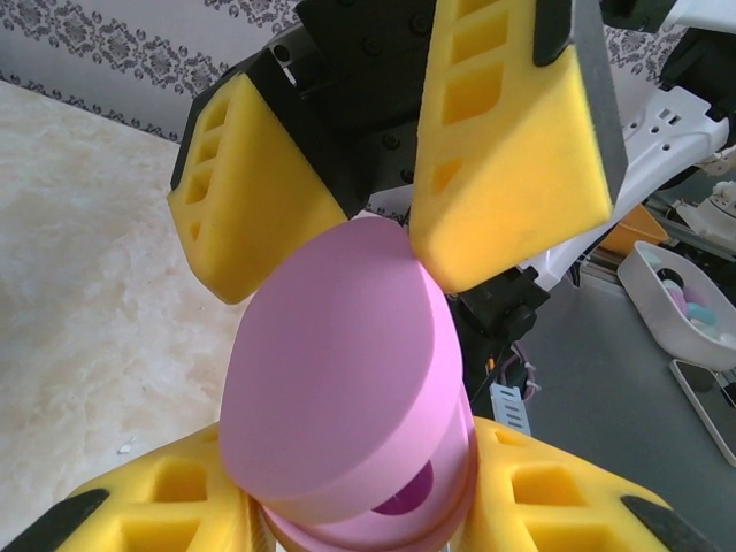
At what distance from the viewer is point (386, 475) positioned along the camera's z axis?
0.060 metres

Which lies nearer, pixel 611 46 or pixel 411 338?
pixel 411 338

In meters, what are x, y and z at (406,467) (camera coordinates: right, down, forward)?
(0.006, 0.025, 0.061)

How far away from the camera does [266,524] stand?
2.76 inches

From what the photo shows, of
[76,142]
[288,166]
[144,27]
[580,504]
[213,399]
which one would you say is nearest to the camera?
[580,504]

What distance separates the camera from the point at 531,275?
415 mm

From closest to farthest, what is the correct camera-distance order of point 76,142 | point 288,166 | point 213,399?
point 288,166, point 213,399, point 76,142

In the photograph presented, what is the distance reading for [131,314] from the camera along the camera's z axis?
418mm

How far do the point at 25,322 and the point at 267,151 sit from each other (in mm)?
360

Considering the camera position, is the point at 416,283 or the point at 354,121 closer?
the point at 416,283

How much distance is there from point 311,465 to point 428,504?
2.1 centimetres

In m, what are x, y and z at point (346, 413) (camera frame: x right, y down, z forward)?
(-0.002, 0.019, 0.063)

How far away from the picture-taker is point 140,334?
16.00 inches

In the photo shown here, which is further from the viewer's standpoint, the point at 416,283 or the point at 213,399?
the point at 213,399

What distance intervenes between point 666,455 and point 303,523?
0.634 metres

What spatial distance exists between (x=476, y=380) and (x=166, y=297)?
1.109 feet

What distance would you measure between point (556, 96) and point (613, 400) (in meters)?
0.618

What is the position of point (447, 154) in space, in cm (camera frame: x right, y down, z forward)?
(1.5, -2.1, 7.5)

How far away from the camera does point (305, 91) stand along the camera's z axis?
0.156m

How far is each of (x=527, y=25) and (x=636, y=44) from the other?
67.4 cm

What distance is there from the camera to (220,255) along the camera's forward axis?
0.373 ft

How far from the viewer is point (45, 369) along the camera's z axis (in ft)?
1.159

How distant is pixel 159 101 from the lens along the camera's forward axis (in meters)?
0.684
